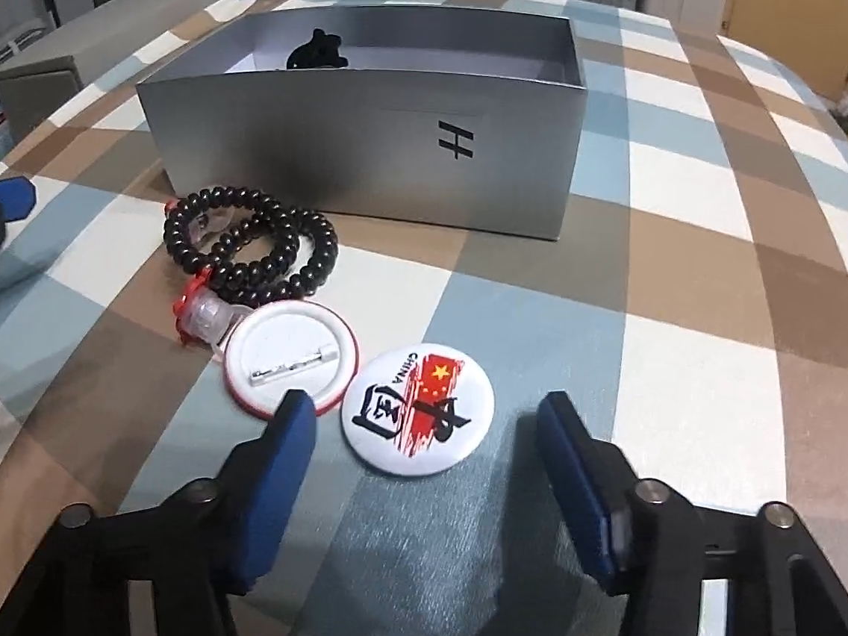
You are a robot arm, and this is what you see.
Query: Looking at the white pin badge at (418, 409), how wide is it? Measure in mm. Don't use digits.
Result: forty-two millimetres
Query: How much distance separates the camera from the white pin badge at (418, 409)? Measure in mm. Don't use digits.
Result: one hundred twenty millimetres
